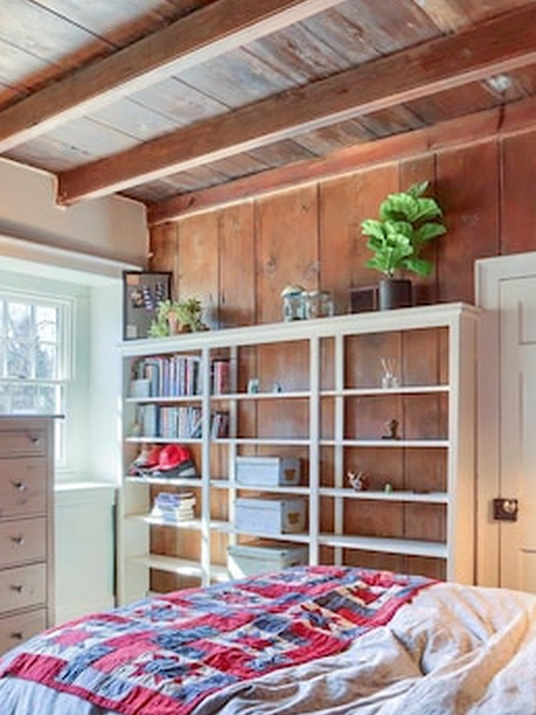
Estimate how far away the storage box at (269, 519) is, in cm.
367.6
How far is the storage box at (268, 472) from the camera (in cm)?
375.2
